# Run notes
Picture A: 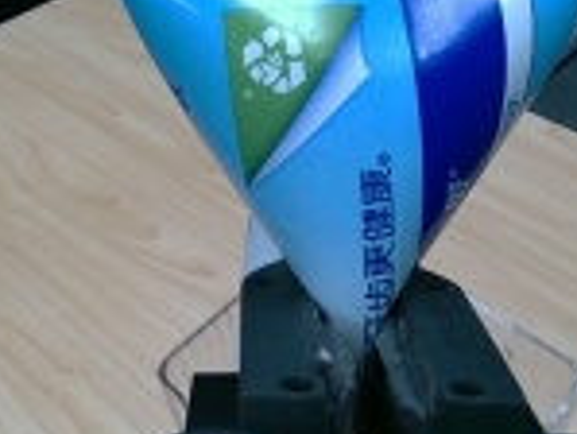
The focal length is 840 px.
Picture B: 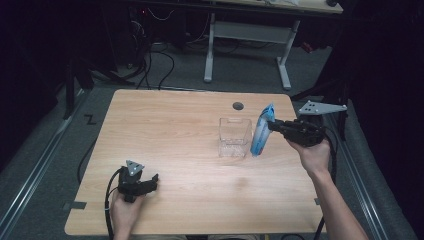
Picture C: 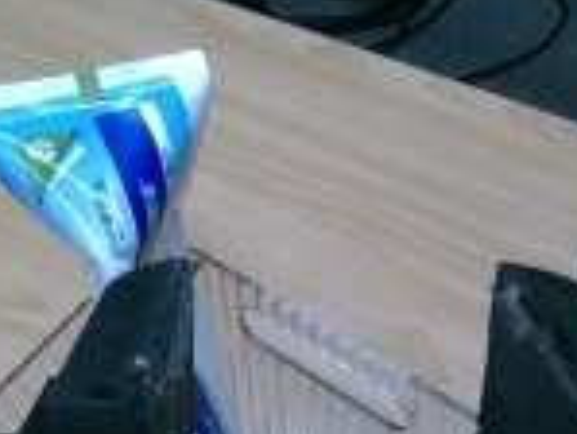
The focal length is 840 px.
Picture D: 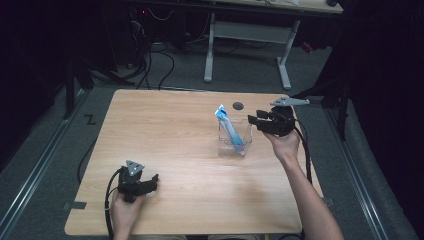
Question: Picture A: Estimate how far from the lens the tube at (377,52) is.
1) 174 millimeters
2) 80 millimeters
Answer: 2

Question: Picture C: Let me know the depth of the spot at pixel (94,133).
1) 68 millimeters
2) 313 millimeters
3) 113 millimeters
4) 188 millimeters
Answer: 4

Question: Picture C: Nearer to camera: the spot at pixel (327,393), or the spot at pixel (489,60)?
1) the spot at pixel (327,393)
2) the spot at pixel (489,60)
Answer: 1

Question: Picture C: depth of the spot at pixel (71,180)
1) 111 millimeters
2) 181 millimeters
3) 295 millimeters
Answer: 2

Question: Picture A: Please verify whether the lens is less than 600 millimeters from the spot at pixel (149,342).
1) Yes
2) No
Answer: 1

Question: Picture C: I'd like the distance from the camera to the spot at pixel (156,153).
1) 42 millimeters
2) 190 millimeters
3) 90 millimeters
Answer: 2

